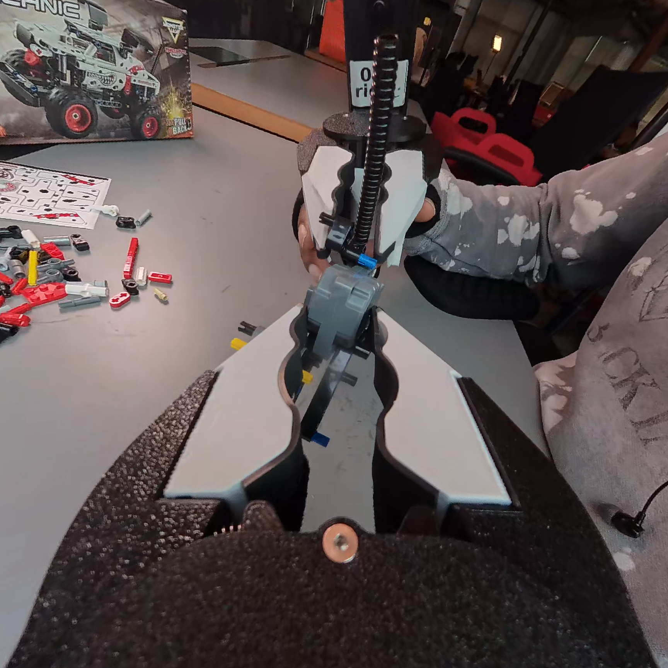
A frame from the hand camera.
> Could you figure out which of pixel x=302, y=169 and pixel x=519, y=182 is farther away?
Pixel x=519, y=182.
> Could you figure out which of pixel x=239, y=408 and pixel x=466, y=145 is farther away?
Pixel x=466, y=145.
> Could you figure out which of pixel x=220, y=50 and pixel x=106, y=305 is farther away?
Pixel x=220, y=50.
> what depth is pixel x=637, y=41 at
About 4174 millimeters.
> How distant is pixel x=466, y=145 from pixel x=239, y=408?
About 1084 millimeters.
